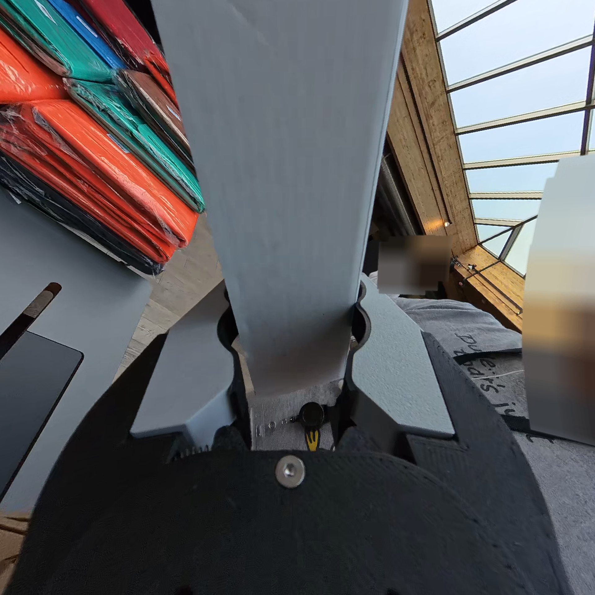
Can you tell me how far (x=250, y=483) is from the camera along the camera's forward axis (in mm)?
49

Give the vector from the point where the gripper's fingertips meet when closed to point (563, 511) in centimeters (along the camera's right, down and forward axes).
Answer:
(19.8, 17.3, 3.3)

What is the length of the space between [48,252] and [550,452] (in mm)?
827

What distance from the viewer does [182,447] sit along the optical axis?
0.202 ft

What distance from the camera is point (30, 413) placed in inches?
14.93

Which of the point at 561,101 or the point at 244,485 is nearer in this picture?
the point at 244,485

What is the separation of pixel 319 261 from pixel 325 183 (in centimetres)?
2.6

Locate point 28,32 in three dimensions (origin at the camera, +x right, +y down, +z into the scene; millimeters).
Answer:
(-517, -510, 479)

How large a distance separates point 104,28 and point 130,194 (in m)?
0.629

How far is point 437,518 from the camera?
0.044m

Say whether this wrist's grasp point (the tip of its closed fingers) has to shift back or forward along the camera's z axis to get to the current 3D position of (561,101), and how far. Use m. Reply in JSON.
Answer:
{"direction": "forward", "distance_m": 3.775}

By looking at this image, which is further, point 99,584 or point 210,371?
point 210,371

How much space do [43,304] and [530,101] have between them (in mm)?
6596

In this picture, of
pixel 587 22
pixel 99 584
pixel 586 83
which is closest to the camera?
pixel 99 584

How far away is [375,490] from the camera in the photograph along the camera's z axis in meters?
0.047

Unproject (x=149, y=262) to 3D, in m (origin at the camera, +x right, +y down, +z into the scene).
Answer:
(-0.375, -0.089, 0.633)

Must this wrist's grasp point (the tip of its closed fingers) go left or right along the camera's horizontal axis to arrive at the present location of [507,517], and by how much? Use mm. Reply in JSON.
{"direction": "right", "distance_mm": 40}

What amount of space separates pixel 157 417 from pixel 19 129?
27.16 inches

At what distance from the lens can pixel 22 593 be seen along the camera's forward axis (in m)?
0.040

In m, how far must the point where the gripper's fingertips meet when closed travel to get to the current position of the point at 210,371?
0.089

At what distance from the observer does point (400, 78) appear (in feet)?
14.628

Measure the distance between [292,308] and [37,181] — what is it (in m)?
0.698

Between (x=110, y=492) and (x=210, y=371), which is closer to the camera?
(x=110, y=492)

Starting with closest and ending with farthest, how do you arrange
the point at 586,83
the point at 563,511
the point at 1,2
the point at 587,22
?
the point at 563,511 → the point at 1,2 → the point at 587,22 → the point at 586,83

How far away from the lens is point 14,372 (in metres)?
0.386

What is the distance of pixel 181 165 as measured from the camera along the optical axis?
74.1 cm

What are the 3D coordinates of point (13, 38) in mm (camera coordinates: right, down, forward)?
(-557, -507, 490)
